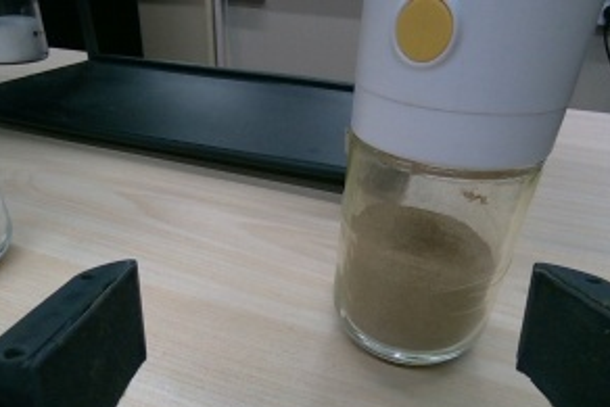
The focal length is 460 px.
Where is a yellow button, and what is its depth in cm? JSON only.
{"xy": [425, 21], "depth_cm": 10.4}
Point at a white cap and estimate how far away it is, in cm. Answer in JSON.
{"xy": [468, 69], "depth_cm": 10.6}
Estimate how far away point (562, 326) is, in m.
0.086
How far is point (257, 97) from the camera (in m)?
0.420
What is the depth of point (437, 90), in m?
0.111
